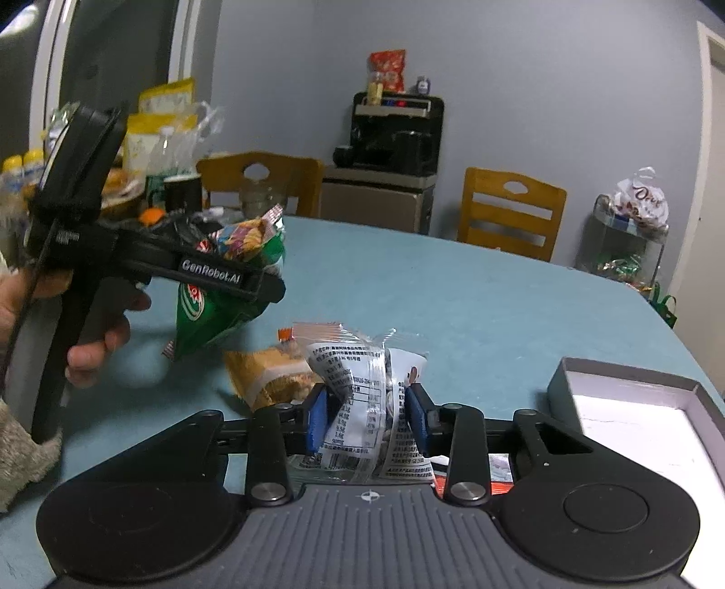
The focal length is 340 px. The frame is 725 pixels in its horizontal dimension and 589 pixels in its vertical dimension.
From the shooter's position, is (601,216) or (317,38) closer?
(601,216)

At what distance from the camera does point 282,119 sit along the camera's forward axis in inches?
54.41

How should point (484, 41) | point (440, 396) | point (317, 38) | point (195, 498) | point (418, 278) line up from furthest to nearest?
point (317, 38)
point (484, 41)
point (418, 278)
point (440, 396)
point (195, 498)

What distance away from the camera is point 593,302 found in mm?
472

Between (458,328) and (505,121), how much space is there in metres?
1.276

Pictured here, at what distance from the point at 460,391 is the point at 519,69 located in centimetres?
147.8

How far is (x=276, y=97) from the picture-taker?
126.6cm

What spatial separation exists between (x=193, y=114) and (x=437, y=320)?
0.795 m

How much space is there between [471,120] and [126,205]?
4.384 feet

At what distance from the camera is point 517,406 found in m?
0.258

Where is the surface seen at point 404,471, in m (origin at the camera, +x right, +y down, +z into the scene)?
(0.013, 0.065, 0.122)

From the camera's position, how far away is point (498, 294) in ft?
1.518

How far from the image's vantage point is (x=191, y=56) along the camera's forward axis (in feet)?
2.777

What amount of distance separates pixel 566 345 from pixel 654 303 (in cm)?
139.1

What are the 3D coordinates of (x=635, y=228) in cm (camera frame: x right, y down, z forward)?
(103.4, -31.5, 99.1)

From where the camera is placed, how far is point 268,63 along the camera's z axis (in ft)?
3.660

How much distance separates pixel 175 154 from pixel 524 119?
1.324 m

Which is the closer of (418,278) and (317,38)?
(418,278)

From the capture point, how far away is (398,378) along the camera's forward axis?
129mm

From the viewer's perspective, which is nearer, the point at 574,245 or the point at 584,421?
the point at 584,421

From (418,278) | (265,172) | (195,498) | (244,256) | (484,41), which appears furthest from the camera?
(484,41)

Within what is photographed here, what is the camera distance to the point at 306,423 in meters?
0.093

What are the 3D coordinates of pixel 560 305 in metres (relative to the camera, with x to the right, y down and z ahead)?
(0.283, -0.005, 0.450)
